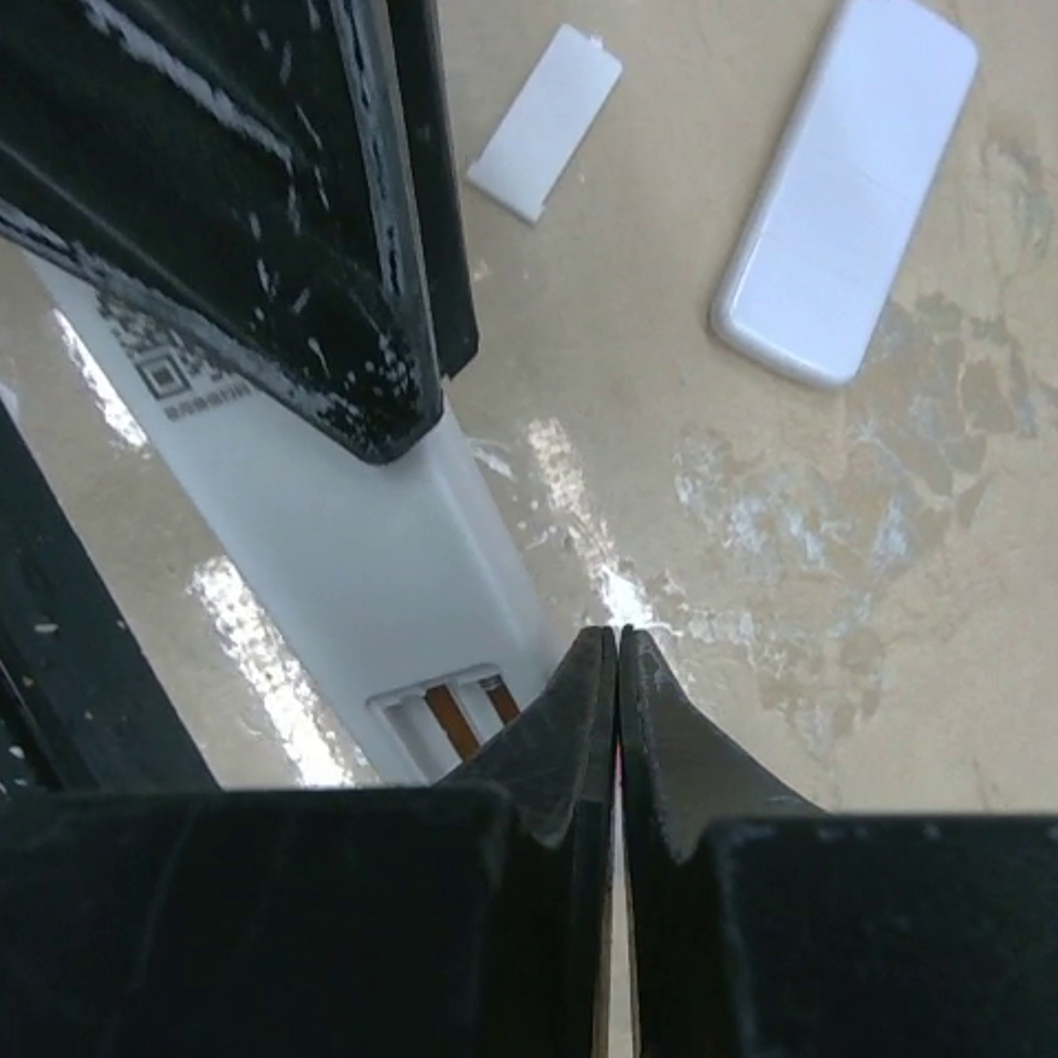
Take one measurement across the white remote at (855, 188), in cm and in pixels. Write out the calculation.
Physical size: about 5.2 cm
Edges: (779, 159), (919, 214)
Size in pixels = sqrt((919 - 779)^2 + (214 - 159)^2) = 150 px
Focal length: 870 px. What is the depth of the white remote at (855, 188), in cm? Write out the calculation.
Distance = focal length * physical size / size in pixels = 870 * 5.2 / 150 = 30.2 cm
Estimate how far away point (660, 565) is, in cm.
29.6
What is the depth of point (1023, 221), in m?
0.324
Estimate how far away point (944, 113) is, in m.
0.295
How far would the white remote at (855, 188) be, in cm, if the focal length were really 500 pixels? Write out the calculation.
Distance = focal length * physical size / size in pixels = 500 * 5.2 / 150 = 17.3 cm
